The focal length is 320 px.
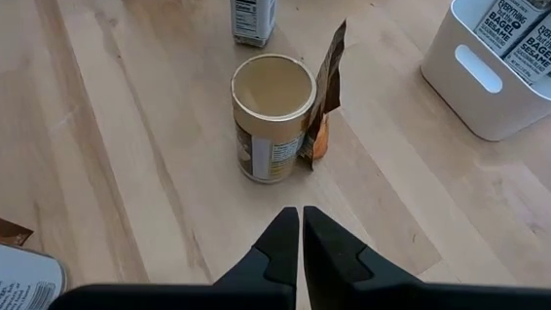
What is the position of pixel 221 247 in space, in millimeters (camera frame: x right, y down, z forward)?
(-47, 80, 270)

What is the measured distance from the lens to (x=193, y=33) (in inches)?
15.05

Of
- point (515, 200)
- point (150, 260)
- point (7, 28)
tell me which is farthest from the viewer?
point (7, 28)

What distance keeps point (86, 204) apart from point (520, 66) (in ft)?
1.557

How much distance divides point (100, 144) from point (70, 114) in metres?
0.052

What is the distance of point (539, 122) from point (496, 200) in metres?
0.121

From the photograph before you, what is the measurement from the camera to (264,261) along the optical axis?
0.213ft

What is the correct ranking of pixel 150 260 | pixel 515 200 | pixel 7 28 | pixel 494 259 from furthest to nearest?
pixel 7 28 → pixel 515 200 → pixel 494 259 → pixel 150 260

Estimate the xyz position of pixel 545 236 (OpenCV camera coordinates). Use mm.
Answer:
(251, 76, 295)

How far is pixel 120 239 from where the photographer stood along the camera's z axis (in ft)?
0.876

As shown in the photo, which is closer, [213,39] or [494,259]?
[494,259]

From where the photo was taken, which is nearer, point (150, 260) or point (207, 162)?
point (150, 260)

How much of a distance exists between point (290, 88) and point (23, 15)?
37.6cm

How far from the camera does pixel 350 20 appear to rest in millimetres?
409

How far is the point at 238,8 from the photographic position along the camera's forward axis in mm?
337

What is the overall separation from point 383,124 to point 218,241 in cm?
20.8

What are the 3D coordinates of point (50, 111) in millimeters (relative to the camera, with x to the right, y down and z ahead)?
(-234, -45, 320)

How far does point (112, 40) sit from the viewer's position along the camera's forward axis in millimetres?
369

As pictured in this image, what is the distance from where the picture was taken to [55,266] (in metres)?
0.231

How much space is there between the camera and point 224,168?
0.305 meters

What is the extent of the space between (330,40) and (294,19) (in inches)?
2.18

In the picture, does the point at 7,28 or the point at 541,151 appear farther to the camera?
the point at 7,28

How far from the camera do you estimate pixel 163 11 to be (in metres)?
0.396
